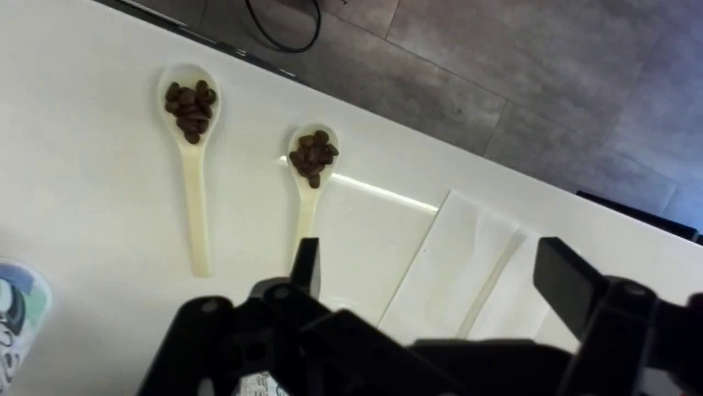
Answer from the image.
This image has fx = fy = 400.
(1) Looking at this photo, what's the depth of point (586, 25)? A rough figure will do. Reply in plain English.
Solution: Looks like 130 cm.
(2) Looking at this photo, what's the depth of the folded white napkin seen at (439, 275)? A rough figure will do. Reply in plain English.
Solution: Looks like 35 cm.
(3) Looking at this photo, what's the depth of point (602, 36)? A rough figure will do. Reply in plain English.
Solution: Looks like 133 cm.
(4) Looking at this photo, what's the depth of point (436, 38)? A rough figure will do. Reply in plain English.
Solution: Looks like 118 cm.
(5) Looking at this photo, what's the depth of point (389, 306)? A rough figure will do. Reply in plain English.
Solution: Looks like 35 cm.
(6) Looking at this photo, what's the depth of point (161, 118)? A rough figure will do. Reply in plain English.
Solution: Looks like 26 cm.
